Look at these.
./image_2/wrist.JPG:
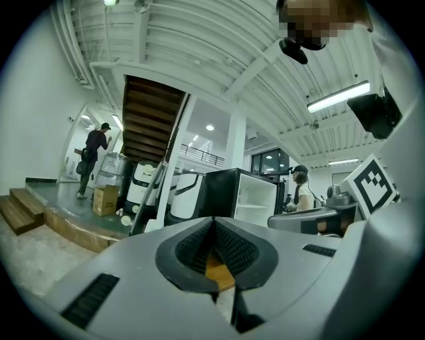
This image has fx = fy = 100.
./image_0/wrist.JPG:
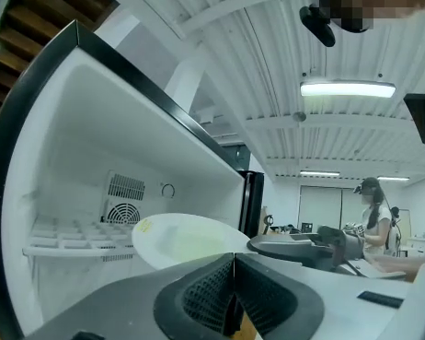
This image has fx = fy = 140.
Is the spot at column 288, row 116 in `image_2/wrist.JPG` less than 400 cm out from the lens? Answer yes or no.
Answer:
yes
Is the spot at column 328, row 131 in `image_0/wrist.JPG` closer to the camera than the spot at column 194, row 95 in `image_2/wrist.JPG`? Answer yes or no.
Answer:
no
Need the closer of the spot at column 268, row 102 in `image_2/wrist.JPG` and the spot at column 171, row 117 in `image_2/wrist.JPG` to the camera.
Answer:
the spot at column 268, row 102 in `image_2/wrist.JPG`
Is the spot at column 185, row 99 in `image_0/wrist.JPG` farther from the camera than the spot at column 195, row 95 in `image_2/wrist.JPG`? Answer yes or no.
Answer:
no
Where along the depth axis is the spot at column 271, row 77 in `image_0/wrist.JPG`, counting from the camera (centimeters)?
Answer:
211 cm
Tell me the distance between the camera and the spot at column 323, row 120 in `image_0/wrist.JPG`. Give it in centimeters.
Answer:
244 cm
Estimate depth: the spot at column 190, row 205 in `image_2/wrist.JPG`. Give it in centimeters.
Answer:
189 cm
